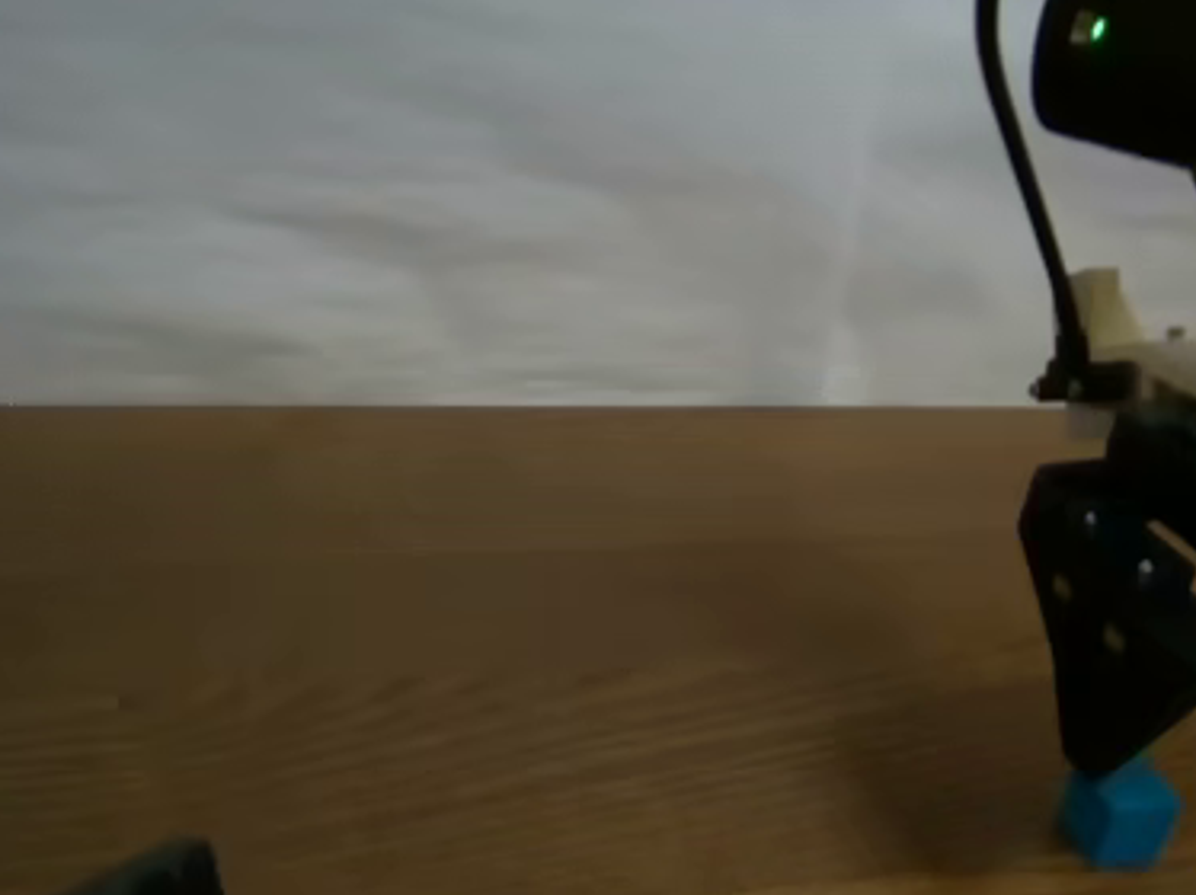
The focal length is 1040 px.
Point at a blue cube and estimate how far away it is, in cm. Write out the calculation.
Location: (1120, 813)
Opposite edges: (1063, 813), (1178, 813)
Size in pixels = 1178 - 1063 = 115 px
True size ≈ 3.7 cm
Distance = focal length * true size / size in pixels = 1040 * 3.7 / 115 = 33.5 cm
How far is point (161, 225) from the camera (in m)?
0.540
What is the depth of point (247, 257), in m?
0.558
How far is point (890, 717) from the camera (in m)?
0.410
